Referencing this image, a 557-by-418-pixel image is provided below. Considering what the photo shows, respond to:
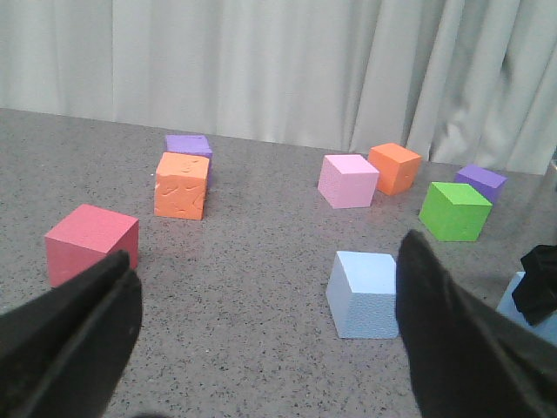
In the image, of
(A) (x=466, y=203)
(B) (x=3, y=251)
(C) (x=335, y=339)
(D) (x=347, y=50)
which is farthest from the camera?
(D) (x=347, y=50)

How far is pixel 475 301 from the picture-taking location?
8.2 cm

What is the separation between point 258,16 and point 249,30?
0.089 ft

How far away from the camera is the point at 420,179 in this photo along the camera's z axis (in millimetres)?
763

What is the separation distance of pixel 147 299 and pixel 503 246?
484 mm

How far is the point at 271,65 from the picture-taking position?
752mm

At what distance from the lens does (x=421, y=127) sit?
0.81m

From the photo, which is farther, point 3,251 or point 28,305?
point 3,251

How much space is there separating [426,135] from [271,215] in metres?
0.40

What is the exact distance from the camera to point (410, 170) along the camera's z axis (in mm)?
691

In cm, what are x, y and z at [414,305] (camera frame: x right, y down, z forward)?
(3.1, 2.7, 9.9)

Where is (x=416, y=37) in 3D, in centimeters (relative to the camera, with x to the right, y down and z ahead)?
(23.2, -25.8, 72.6)

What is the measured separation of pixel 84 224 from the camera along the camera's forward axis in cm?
40.6

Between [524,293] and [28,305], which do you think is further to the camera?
[524,293]

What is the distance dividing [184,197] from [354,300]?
0.25 m

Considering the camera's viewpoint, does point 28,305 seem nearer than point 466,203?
Yes

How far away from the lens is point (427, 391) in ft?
0.30

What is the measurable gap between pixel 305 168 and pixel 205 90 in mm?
229

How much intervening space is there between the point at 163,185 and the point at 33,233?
14.8cm

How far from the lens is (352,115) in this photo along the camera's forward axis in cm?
80.0

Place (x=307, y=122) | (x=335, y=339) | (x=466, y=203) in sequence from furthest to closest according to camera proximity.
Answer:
(x=307, y=122) → (x=466, y=203) → (x=335, y=339)

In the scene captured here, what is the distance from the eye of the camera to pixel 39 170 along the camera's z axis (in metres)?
0.60

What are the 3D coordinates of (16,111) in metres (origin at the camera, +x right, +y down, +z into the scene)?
(-0.461, -0.138, 0.754)
